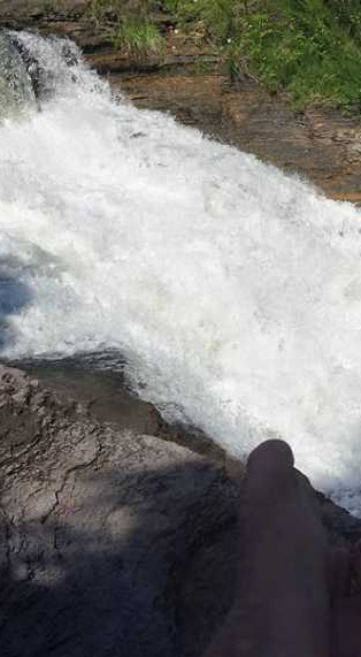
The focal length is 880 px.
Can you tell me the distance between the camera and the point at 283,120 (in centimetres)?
875

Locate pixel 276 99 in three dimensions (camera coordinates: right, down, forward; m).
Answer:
(0.96, -2.29, 8.99)

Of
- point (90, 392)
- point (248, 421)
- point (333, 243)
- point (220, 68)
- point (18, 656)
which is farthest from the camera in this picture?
point (220, 68)

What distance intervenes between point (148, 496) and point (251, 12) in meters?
8.76

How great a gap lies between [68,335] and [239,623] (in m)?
3.99

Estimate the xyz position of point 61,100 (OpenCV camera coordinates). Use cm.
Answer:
(-113, -216, 852)

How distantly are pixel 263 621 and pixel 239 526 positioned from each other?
24cm

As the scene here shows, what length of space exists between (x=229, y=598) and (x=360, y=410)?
3525 millimetres

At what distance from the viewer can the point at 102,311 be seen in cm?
579

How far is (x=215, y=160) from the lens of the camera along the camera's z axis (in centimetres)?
803

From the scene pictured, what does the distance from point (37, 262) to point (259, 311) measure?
158 cm

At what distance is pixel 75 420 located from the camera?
7.77 ft

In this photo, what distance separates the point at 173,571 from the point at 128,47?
321 inches

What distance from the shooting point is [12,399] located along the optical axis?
237 centimetres

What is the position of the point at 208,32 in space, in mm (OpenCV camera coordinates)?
(302, -3160, 9630)

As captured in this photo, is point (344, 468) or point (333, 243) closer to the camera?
point (344, 468)

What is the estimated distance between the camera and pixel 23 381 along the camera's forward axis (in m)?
2.45

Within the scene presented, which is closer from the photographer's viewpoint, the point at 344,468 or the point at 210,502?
the point at 210,502

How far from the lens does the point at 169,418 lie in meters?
4.27

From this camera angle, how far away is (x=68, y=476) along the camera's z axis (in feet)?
7.02

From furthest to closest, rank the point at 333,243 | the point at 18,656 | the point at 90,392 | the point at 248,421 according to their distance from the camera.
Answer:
the point at 333,243, the point at 248,421, the point at 90,392, the point at 18,656

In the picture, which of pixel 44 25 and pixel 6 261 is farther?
pixel 44 25

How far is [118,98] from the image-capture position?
884cm
